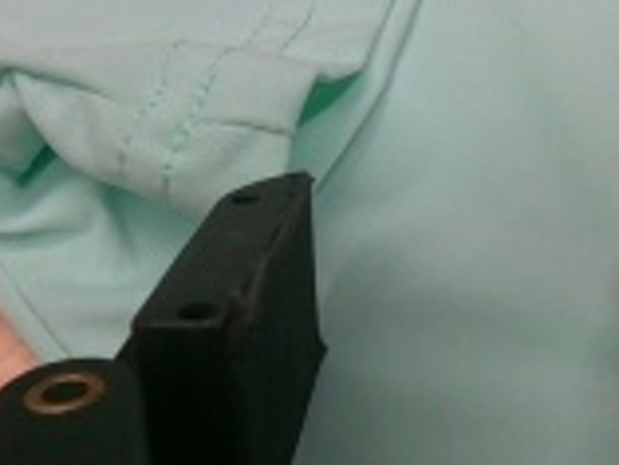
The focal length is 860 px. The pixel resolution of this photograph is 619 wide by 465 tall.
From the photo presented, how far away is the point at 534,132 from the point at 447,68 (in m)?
0.015

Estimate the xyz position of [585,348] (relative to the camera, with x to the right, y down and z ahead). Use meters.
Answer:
(0.031, 0.013, 0.093)

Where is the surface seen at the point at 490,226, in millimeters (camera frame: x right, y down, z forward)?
(22, -1, 100)

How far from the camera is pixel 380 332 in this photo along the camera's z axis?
0.314ft

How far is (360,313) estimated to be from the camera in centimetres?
9.7

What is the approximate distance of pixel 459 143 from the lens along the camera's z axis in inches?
4.34

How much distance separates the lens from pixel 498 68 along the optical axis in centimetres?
11.9

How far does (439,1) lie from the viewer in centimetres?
12.8

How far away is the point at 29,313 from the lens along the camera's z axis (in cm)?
10.2

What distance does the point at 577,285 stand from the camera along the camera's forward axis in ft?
0.316

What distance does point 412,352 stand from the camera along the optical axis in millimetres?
94

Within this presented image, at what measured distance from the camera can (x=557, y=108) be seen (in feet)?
0.400

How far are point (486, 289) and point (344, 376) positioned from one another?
0.019 m

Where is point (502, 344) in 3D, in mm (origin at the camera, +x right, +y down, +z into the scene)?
(22, 13, 94)
